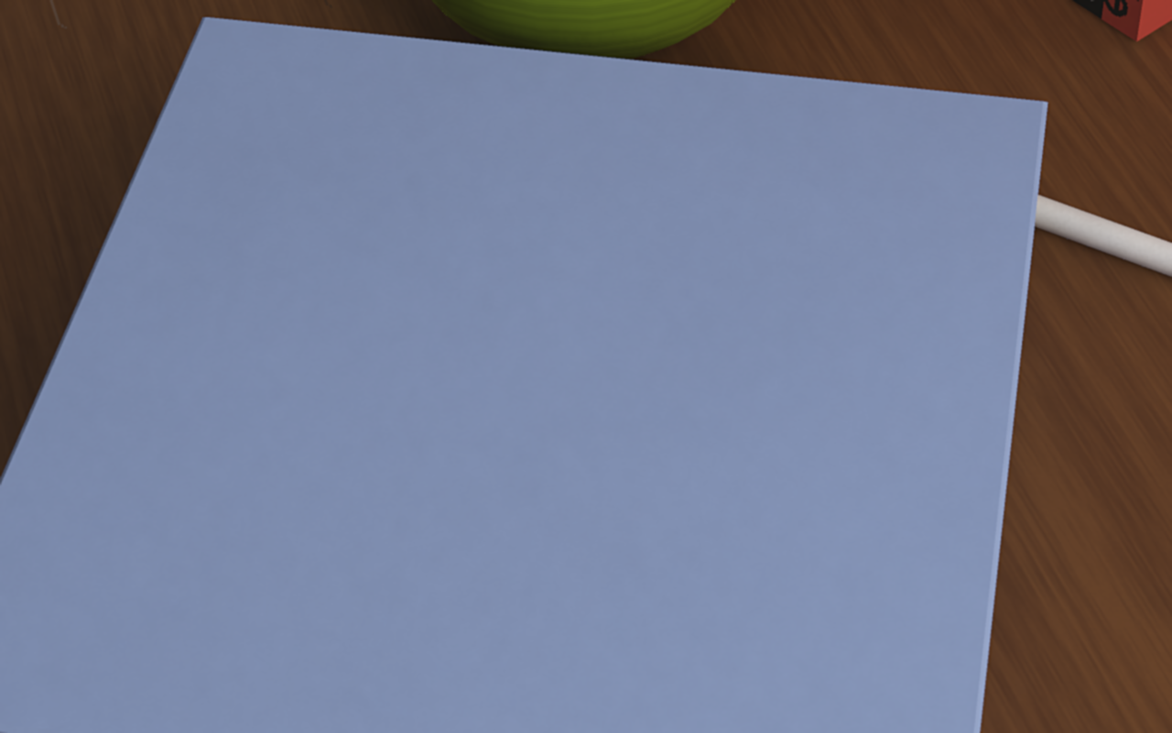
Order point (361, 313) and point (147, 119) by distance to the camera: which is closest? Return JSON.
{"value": "point (361, 313)"}

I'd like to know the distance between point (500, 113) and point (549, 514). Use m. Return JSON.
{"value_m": 0.089}

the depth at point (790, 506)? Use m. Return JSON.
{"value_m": 0.403}

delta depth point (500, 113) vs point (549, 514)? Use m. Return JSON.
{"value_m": 0.061}

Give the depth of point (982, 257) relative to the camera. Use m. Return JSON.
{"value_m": 0.438}

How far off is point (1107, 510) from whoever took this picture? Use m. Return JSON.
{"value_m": 0.460}

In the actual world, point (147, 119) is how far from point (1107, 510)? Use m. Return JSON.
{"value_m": 0.198}

